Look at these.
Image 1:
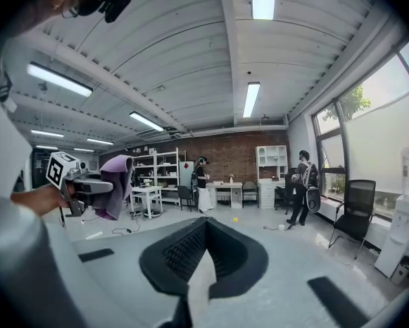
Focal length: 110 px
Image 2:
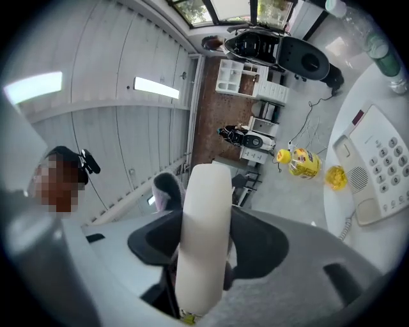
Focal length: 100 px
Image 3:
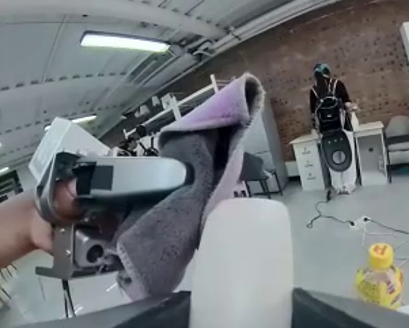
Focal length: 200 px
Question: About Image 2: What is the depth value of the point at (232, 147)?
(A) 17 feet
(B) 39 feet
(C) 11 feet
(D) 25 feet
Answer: (C)

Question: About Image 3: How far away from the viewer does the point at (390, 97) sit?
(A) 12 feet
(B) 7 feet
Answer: (B)

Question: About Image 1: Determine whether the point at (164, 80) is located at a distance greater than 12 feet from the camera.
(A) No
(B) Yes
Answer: (A)

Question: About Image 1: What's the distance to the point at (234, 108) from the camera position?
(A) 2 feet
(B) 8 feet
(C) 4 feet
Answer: (B)

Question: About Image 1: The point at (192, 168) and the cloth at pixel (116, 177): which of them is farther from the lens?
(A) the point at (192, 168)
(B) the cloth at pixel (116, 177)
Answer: (A)

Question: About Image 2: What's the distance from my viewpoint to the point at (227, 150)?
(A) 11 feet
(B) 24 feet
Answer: (A)

